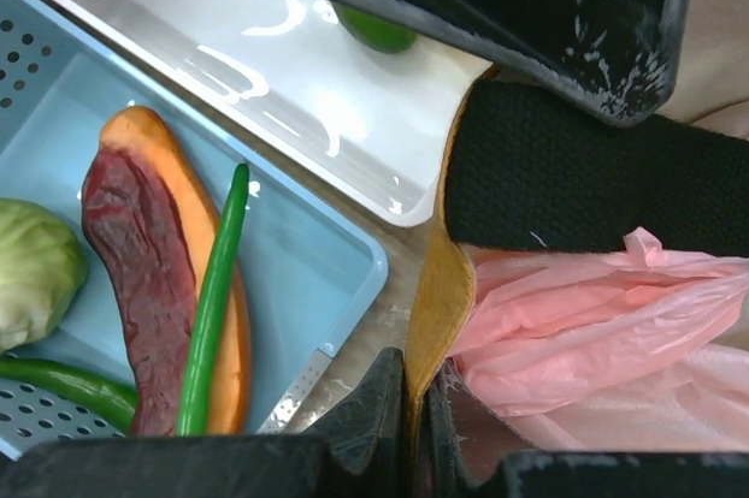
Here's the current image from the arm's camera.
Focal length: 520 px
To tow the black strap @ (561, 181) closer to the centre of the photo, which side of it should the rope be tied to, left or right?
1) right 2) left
2) left
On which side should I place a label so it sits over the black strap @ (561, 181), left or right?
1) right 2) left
1) right
